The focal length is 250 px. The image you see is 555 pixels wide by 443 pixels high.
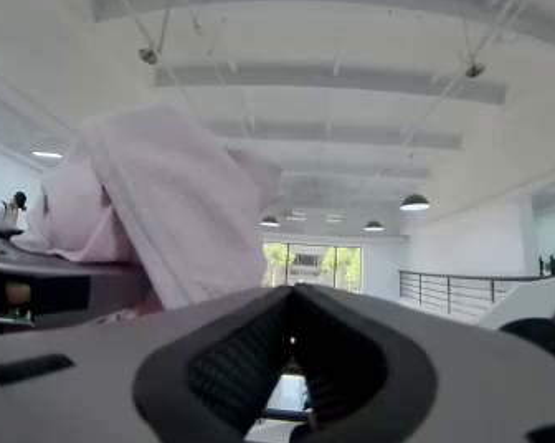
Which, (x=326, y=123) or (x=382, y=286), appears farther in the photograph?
(x=382, y=286)

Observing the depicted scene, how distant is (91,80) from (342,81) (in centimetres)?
322.2

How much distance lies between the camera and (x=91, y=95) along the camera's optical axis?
2.347 meters

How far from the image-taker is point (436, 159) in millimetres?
4507

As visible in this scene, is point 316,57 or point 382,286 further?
point 382,286

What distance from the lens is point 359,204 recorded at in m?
6.595

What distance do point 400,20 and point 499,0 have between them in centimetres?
107.7

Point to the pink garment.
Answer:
(164, 212)

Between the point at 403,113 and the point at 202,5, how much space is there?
3.339 metres

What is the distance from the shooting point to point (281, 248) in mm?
7012

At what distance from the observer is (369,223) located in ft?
21.212

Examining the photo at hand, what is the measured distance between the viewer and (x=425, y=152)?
4296 millimetres

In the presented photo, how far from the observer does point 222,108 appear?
3.854 meters

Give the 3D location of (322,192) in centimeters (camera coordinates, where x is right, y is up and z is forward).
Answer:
(116.0, 71.7, 627.3)

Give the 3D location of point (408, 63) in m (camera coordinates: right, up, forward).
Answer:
(1.689, 1.943, 2.471)

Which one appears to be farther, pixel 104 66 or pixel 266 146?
pixel 266 146

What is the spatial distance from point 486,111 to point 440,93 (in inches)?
45.77

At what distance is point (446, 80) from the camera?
2636 mm
